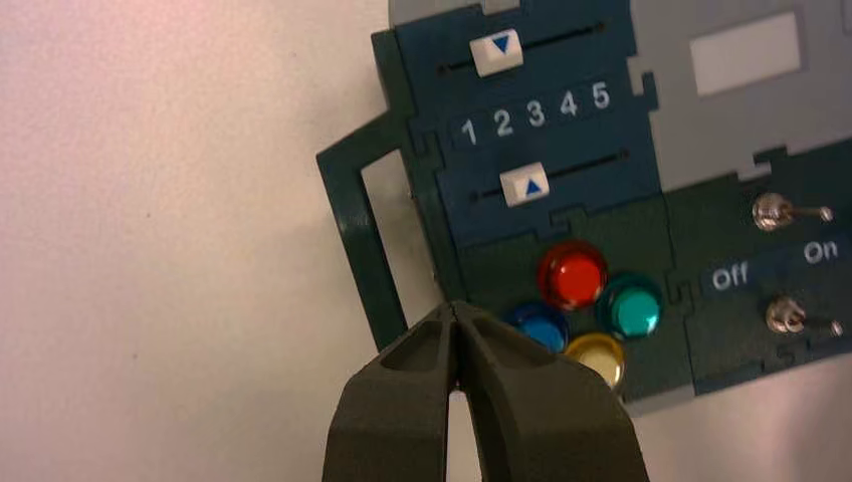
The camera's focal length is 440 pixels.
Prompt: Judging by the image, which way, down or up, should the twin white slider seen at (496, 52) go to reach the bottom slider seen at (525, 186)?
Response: down

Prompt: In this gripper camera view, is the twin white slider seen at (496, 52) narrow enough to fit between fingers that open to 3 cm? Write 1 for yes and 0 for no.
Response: 1

